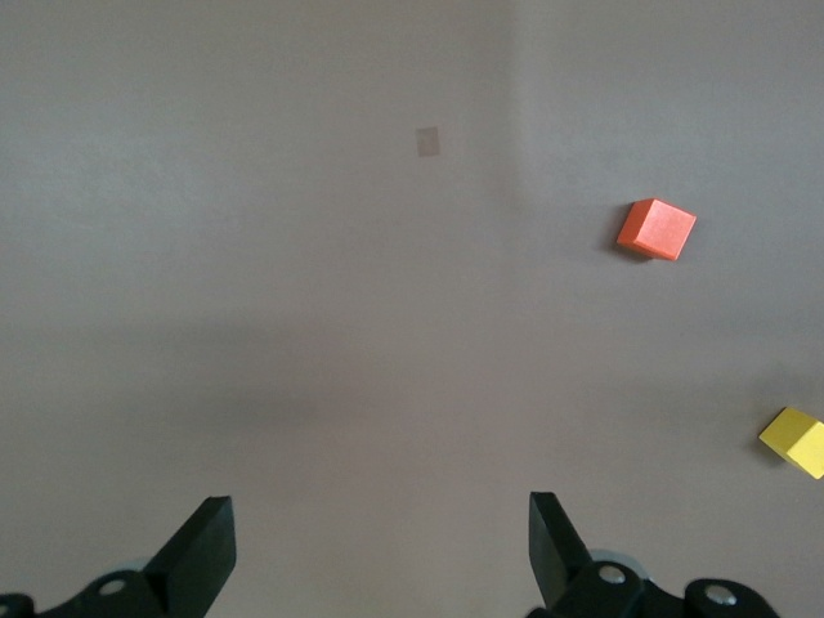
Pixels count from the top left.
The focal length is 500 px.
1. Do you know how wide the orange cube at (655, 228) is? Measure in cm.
6.6 centimeters
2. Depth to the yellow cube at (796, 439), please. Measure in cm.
53.7 centimeters
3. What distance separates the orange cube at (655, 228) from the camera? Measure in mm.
498 millimeters
